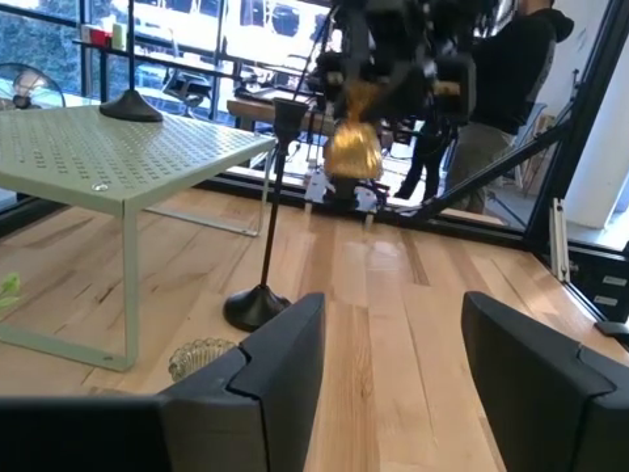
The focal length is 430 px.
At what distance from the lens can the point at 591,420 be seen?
0.053 metres

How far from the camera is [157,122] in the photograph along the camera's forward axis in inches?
21.61

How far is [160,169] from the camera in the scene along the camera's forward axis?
367 mm

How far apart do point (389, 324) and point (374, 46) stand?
29.7cm

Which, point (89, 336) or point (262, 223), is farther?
point (262, 223)

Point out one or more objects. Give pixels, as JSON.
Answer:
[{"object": "person", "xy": [513, 66]}]

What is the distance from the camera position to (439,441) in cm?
32.6

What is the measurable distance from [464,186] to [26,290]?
2.135 ft

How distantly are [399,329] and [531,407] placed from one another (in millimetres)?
409

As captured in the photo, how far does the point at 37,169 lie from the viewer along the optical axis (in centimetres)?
32.0

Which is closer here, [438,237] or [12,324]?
[12,324]

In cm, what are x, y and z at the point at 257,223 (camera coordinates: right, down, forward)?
(-9.0, -2.0, 70.2)

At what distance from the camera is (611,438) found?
50 millimetres

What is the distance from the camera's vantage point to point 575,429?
5.7cm

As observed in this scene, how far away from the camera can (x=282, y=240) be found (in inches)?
25.58

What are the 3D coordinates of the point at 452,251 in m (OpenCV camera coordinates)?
(0.246, 0.027, 0.732)

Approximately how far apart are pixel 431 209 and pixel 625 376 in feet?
2.450

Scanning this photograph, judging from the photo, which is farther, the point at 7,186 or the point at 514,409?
the point at 7,186
